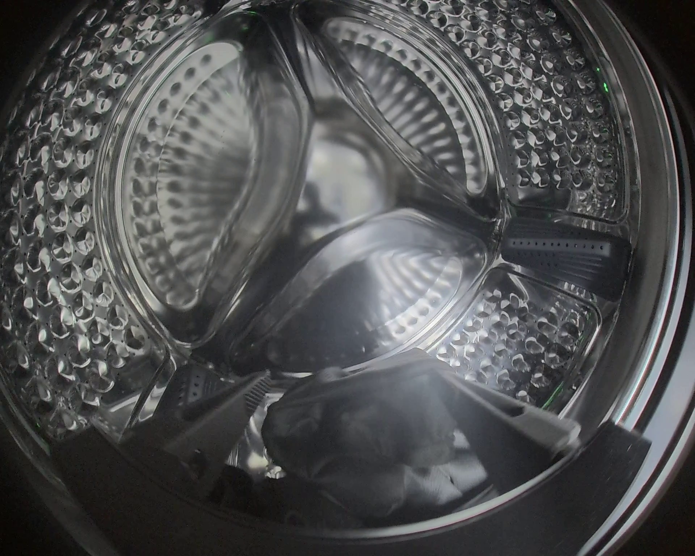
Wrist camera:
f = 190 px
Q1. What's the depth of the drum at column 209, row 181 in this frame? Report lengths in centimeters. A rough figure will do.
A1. 13 centimeters

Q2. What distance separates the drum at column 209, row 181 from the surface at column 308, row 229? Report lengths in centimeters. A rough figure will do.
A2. 10 centimeters

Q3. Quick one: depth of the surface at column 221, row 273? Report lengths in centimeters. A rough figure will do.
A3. 16 centimeters

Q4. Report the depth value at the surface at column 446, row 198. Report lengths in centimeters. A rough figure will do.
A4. 19 centimeters

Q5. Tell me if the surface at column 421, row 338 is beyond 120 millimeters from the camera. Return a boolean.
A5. true

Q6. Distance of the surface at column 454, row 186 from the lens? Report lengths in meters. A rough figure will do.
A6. 0.19 meters

